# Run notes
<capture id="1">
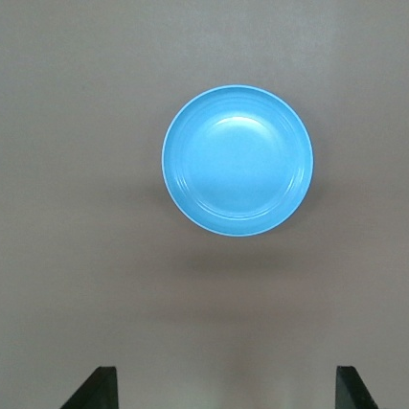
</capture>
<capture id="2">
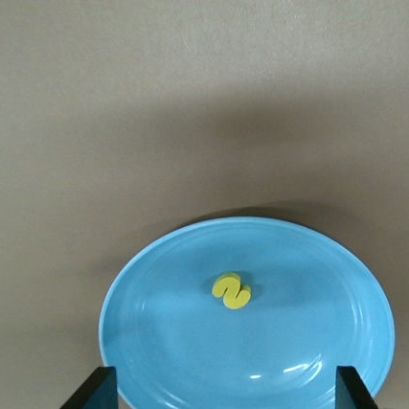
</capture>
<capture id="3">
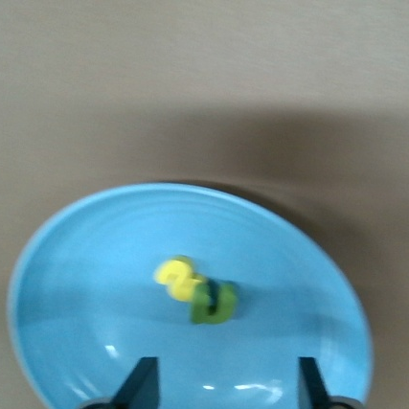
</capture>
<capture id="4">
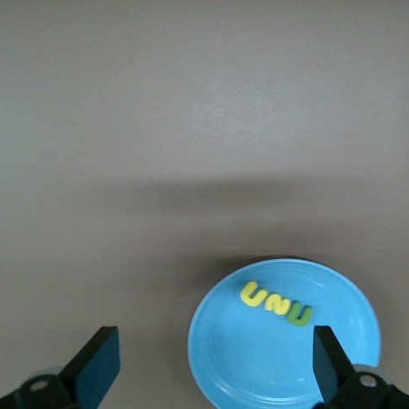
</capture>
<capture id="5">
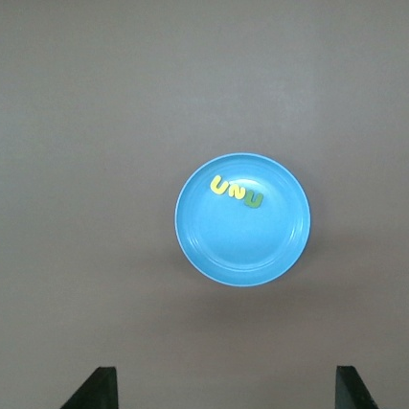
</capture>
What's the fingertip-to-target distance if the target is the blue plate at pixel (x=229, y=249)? Close to 16.0 in.
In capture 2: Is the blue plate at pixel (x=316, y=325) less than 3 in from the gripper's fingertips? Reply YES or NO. NO
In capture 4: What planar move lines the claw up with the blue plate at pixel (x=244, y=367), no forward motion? 0.7 in right and 5.1 in down.
